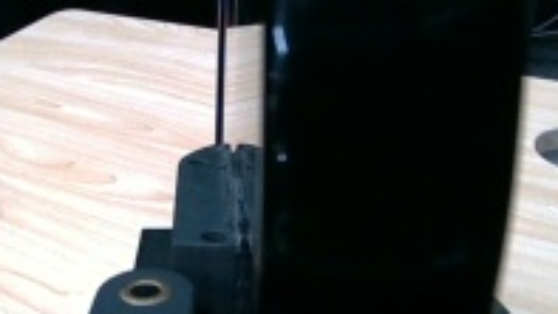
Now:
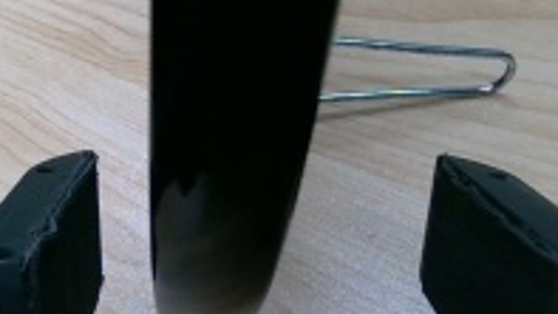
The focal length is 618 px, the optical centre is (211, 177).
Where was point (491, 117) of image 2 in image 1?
out of view
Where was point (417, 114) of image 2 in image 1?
out of view
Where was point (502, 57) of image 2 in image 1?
out of view
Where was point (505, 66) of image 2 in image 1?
out of view
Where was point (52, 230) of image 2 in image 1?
on the gripper
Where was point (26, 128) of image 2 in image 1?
out of view
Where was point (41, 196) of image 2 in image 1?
on the gripper
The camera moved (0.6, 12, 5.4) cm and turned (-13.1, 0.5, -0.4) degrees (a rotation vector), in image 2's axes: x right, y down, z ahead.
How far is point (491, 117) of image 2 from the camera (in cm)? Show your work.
Match in image 1: out of view, so can't triangulate
Estimated depth ~ 15.9 cm
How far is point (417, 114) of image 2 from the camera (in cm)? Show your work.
Match in image 1: out of view, so can't triangulate
Estimated depth ~ 16.3 cm
